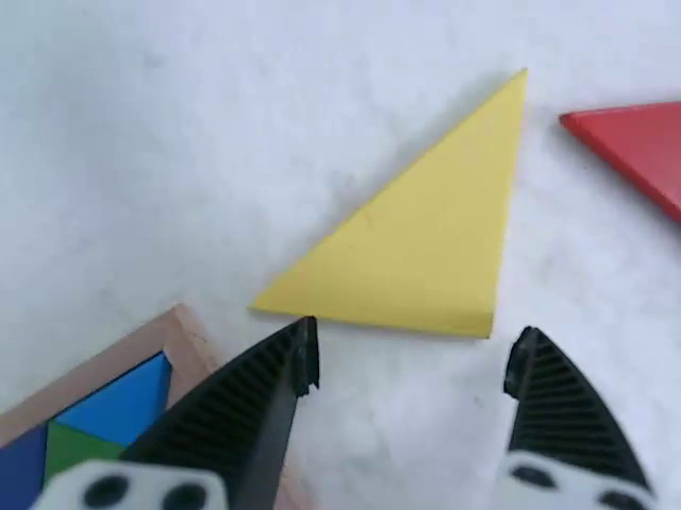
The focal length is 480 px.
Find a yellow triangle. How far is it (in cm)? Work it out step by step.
Location: (420, 260)
Edges: (385, 186), (494, 313)
Size in pixels = √((494 - 385)² + (313 - 186)²) = 167 px
Physical size ≈ 4.7 cm
Depth = focal length · physical size / size in pixels = 480 · 4.7 / 167 = 13.5 cm
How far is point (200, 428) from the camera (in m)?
0.09
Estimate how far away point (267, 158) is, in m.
0.14
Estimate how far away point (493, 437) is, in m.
0.15
